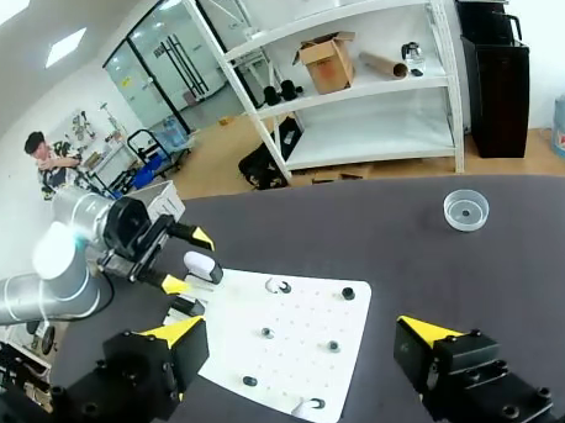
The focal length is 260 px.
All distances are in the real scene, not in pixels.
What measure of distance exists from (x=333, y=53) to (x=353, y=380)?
1.243 metres

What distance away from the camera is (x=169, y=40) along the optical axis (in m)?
2.968

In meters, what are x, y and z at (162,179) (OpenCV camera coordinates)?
(-1.642, -0.455, 3.281)

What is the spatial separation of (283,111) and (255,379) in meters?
1.414

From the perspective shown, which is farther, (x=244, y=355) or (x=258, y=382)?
(x=244, y=355)

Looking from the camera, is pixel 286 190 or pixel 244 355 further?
pixel 286 190

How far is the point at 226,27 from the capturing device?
269.5cm

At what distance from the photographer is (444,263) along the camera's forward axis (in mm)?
245

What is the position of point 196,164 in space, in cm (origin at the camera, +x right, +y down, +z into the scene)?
(-104.6, -57.7, 303.1)

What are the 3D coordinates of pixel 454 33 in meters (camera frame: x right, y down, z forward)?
(0.986, -1.116, 1.041)

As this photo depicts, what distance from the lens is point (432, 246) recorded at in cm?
26.7

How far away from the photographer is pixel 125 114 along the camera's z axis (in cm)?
379.6

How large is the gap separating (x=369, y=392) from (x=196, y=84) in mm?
4159

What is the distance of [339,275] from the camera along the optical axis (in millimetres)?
298

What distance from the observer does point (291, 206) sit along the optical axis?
430 millimetres

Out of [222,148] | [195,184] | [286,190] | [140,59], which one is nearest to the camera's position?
[286,190]

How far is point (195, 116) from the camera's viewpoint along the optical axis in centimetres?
397.6

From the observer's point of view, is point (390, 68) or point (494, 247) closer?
point (494, 247)

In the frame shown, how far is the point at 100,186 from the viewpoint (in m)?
3.415

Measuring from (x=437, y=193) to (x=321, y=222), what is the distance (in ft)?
0.569

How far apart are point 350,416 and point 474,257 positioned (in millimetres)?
214

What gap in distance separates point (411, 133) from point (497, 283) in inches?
57.05

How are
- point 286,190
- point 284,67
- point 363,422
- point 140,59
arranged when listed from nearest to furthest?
point 363,422 < point 286,190 < point 284,67 < point 140,59
